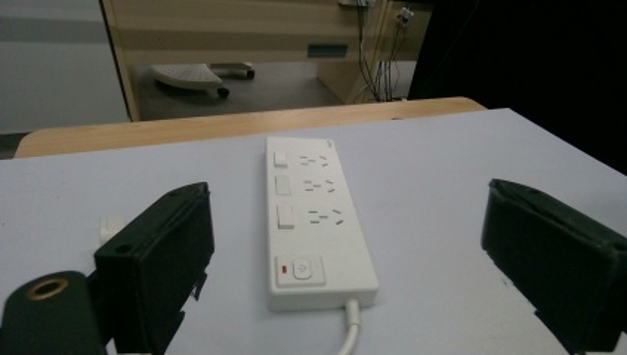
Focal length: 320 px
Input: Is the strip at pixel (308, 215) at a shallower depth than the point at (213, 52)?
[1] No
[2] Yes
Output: [2] Yes
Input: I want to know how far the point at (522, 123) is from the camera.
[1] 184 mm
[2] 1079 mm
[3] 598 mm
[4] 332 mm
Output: [3] 598 mm
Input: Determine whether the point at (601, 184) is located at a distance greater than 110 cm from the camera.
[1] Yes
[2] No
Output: [2] No
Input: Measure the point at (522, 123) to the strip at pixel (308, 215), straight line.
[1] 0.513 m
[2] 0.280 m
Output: [1] 0.513 m
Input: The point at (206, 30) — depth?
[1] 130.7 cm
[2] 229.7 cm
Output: [1] 130.7 cm
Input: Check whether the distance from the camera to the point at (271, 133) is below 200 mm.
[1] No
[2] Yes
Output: [1] No
